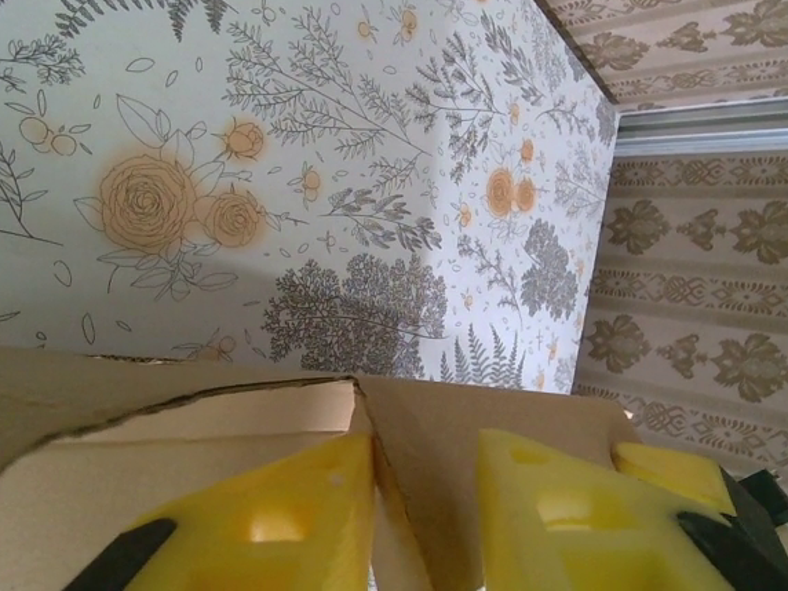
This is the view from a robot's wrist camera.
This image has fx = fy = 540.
Please report the distance between the lens and the box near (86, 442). (in cm) Digits only.

21

Give the lateral move that would center the gripper on the box. (in cm) Digits only. Count right as positive.

-13

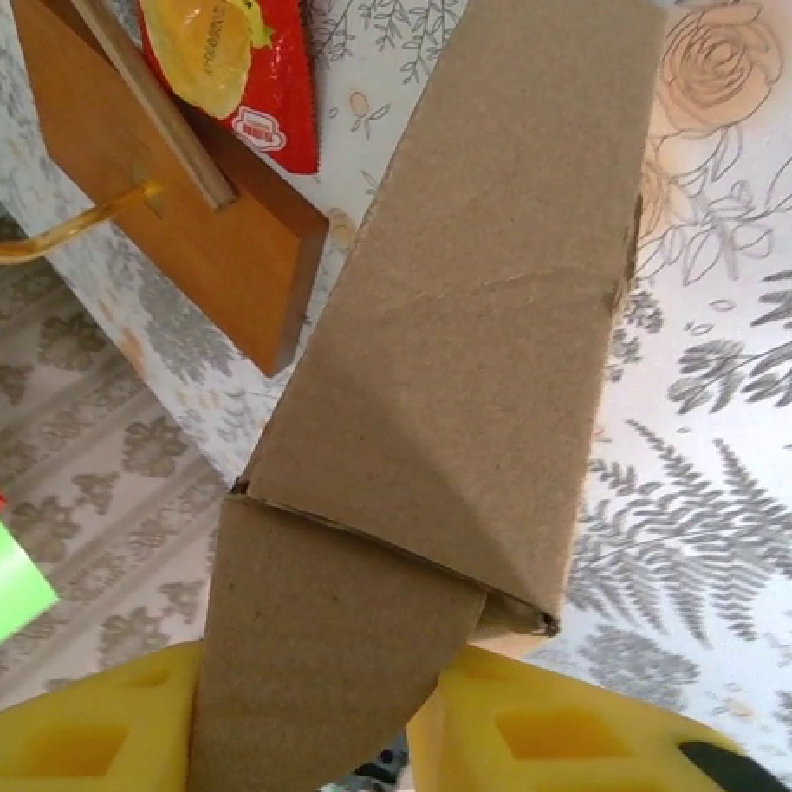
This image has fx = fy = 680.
Please report the distance between the lens and the red snack packet near (227, 56). (in cm) Digits only.

24

Give the lateral move that would center the gripper on the wooden stick. (in cm) Digits only. Use signs: + is right.

-8

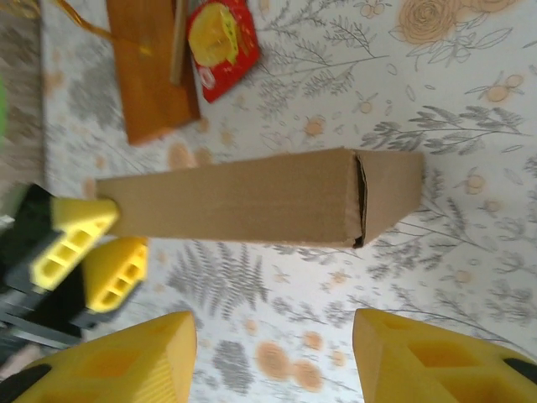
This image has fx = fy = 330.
Please report the distance between the lens and the cardboard near (336, 197). (in cm) Digits only.

13

Give the lateral move that would center the gripper on the red snack packet. (in cm) Digits only. Count right as positive.

-5

